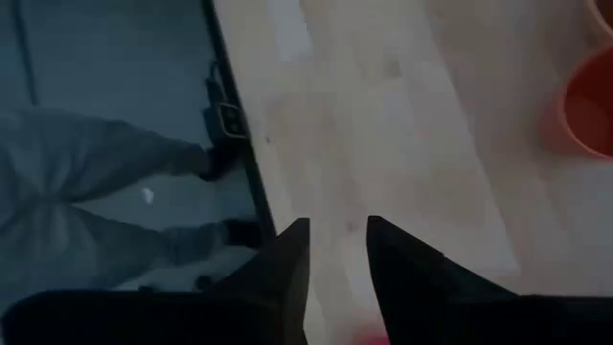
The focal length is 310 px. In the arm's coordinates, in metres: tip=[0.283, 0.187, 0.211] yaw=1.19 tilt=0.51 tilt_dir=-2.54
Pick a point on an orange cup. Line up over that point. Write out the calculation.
Orange cup: pixel (578, 120)
Where the gripper would land: (414, 176)
Gap right in the image ≈ 0.126 m
Gap up in the image ≈ 0.051 m
Image right, in the arm's axes = (cos(yaw), sin(yaw)) = (cos(1.19), sin(1.19)) = (0.372, 0.928)
Image up, in the arm's axes = (-sin(yaw), cos(yaw)) = (-0.928, 0.372)
Move = gap right × image right + gap up × image up = 0.126 × (0.372, 0.928) + 0.051 × (-0.928, 0.372) = (0.000, 0.136) m
New position = tip + move = (0.283, 0.187) + (0.000, 0.136) = (0.283, 0.323) m
Length of the move = √(0.000² + 0.136²) = 0.136 m
Lined up already (within 0.02 m)? 0.136 ≥ 0.02, so no
